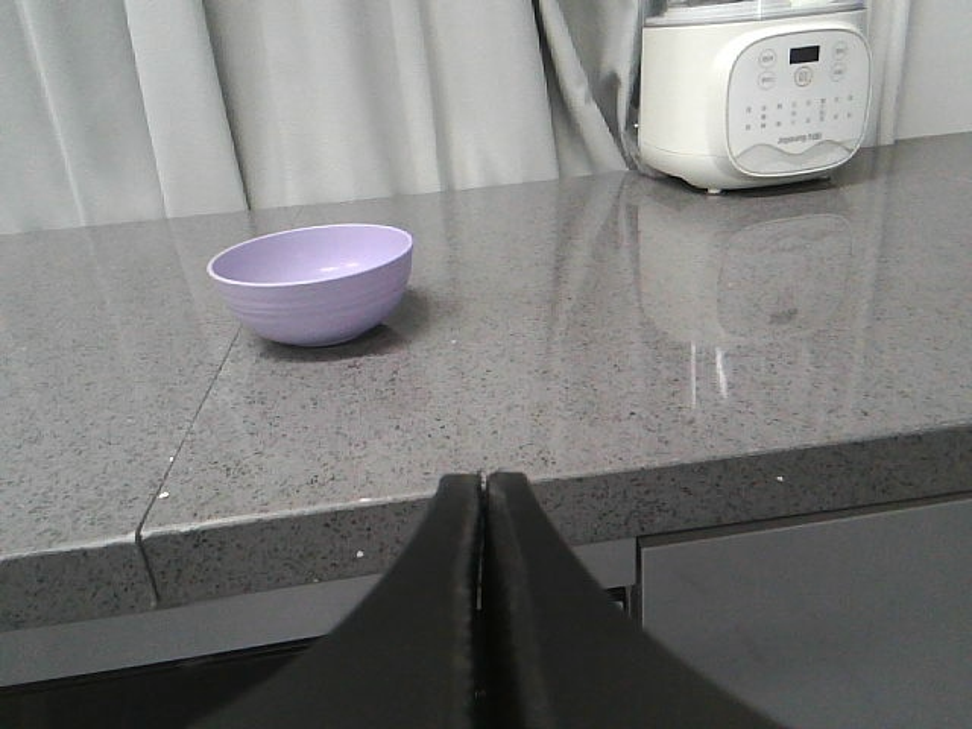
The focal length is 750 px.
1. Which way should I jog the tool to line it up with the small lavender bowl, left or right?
left
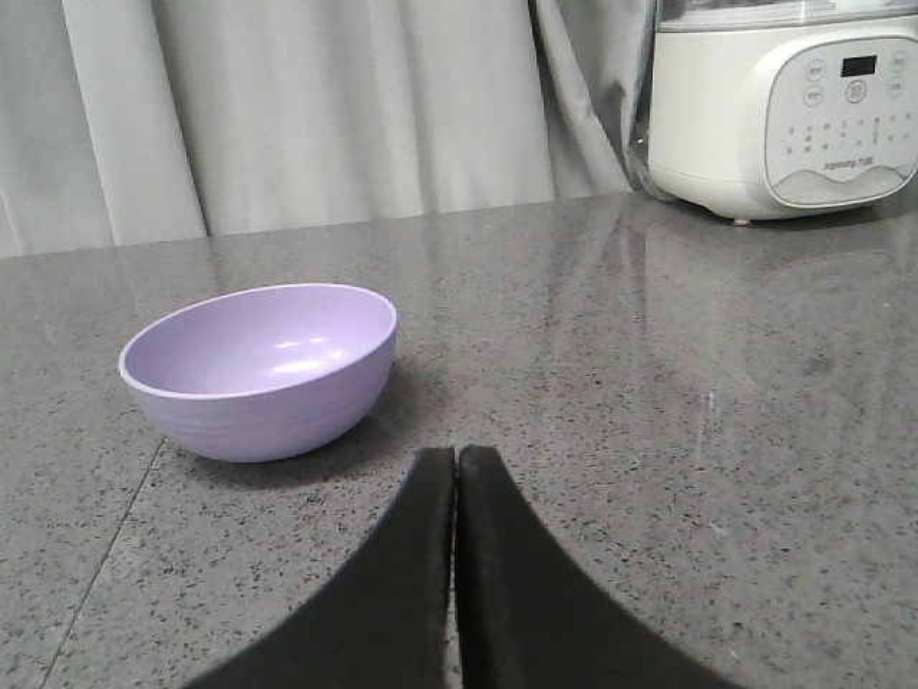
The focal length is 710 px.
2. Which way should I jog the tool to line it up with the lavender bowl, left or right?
left
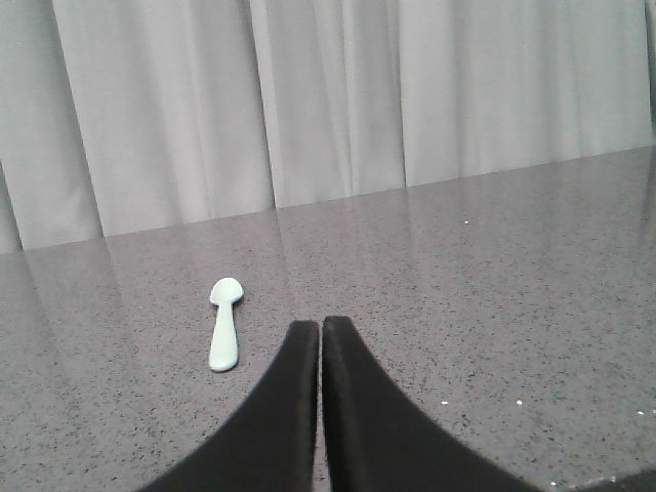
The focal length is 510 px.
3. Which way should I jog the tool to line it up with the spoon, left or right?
left
